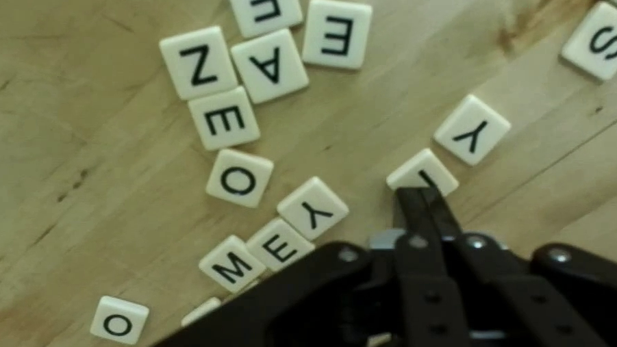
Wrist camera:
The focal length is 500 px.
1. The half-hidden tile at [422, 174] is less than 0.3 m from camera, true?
yes
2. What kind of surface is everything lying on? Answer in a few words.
A light brown wooden surface.
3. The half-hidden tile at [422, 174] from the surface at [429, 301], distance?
0.082 m
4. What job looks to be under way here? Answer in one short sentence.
A gripper seems to be picking up or moving loose letter tiles.
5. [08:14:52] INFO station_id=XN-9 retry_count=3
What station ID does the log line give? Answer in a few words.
XN-9
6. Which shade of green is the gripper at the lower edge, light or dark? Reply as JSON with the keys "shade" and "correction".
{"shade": null, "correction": "The gripper is not green; it is black."}
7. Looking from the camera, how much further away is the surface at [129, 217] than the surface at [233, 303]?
0.078 m
